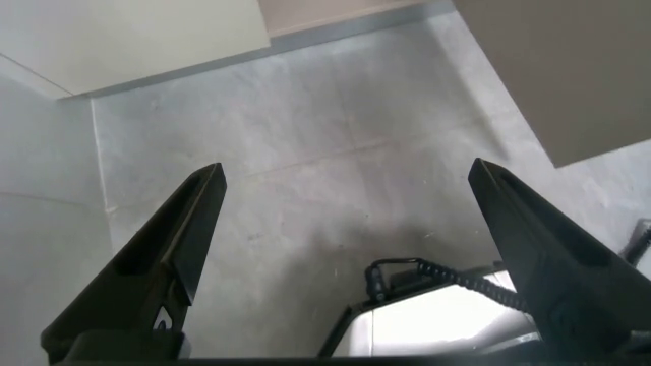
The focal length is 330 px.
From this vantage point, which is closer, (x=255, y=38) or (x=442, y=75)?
(x=255, y=38)

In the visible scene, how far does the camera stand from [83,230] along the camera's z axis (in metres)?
0.65

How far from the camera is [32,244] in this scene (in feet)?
1.73

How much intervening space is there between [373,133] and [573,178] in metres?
0.47

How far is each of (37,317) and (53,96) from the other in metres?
0.41

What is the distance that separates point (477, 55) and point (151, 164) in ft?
2.66

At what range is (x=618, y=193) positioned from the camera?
2.432ft

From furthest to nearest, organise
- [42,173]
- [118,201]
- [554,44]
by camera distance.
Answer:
1. [118,201]
2. [42,173]
3. [554,44]

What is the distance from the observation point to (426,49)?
0.79m

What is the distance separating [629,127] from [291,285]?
0.62 metres

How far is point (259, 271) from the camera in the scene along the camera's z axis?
2.336ft

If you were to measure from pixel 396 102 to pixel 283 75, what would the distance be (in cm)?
27.3

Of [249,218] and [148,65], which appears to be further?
[249,218]

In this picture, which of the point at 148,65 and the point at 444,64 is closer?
the point at 148,65

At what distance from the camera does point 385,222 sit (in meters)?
0.72

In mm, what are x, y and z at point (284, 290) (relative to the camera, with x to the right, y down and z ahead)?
(-86, 215, 704)

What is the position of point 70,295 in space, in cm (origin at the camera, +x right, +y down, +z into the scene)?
(-45.2, 18.8, 57.9)

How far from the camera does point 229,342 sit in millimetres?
689

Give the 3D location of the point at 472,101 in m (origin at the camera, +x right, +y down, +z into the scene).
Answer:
(0.347, -0.208, 0.767)

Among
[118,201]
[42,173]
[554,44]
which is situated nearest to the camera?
[554,44]

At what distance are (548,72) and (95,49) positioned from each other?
0.74 meters

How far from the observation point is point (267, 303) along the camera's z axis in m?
0.70

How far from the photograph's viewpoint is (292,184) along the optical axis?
74.3 centimetres
